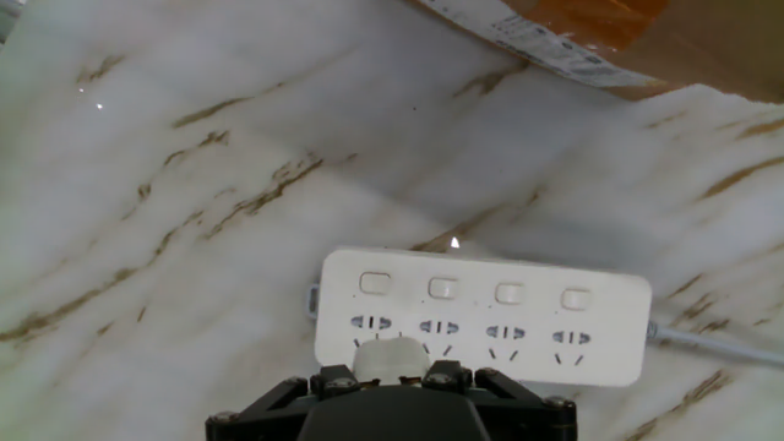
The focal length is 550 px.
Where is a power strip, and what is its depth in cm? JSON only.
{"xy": [545, 322], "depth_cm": 34.5}
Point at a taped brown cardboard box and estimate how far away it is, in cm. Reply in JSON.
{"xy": [641, 48], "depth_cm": 24.2}
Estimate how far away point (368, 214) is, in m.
0.36
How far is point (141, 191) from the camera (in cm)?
34.3
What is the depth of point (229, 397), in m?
0.36
